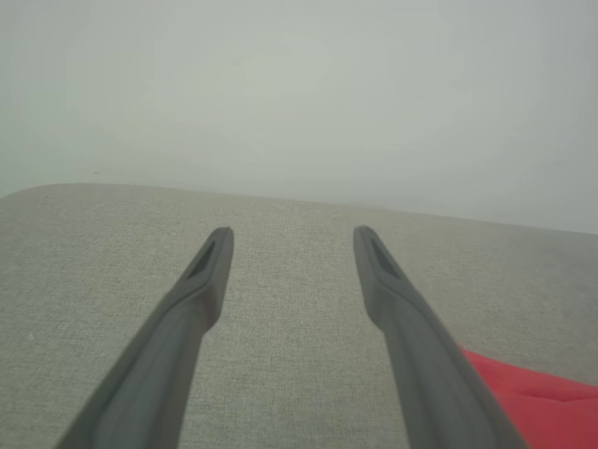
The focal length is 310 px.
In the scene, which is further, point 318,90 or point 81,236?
point 318,90

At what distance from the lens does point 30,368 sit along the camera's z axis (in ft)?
0.651

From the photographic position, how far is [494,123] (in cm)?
55.2

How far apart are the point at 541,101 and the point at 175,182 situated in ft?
2.304

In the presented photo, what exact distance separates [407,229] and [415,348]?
0.359 metres

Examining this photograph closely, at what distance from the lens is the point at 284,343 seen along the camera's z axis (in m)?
0.233

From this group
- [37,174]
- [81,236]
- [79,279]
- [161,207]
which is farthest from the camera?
[37,174]

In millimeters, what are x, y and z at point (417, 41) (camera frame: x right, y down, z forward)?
(193, -298, 481)

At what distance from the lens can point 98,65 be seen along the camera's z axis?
495 millimetres

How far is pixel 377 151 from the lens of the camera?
1.897 feet

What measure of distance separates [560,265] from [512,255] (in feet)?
0.205

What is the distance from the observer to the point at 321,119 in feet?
1.787

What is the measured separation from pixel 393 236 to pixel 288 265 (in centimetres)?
15.0

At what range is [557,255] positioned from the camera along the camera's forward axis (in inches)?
15.38

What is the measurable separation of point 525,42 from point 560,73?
3.73 inches

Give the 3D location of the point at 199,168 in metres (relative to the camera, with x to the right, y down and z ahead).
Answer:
(-0.192, -0.110, 0.593)

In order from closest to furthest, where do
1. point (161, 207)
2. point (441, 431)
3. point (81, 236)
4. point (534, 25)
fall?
point (441, 431) → point (81, 236) → point (161, 207) → point (534, 25)

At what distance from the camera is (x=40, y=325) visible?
0.739 ft

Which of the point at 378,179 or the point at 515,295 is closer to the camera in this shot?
the point at 515,295

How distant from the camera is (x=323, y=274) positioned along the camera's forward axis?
0.997ft

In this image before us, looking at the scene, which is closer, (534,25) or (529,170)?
(534,25)

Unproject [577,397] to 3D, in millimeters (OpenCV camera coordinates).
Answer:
(198, 124, 209)

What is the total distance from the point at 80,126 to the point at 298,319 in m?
0.558
